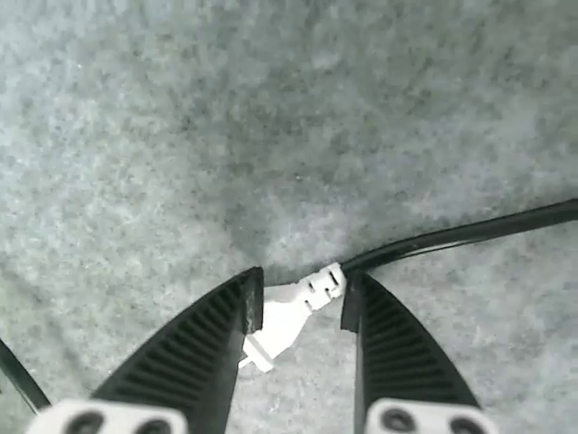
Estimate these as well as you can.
Query: Locate the grey bench and estimate the distance from the camera (millimeters). Write "n/a" for anything that's not in the picture.
Result: x=272, y=108, 111 millimeters
Query: Could you estimate how far the counter at pixel x=136, y=108 is from the camera? Write "n/a" for anything that's not in the picture.
Result: 116 millimeters
Query: how far away is point x=53, y=232 from the camera in this shot
Result: 134 millimeters
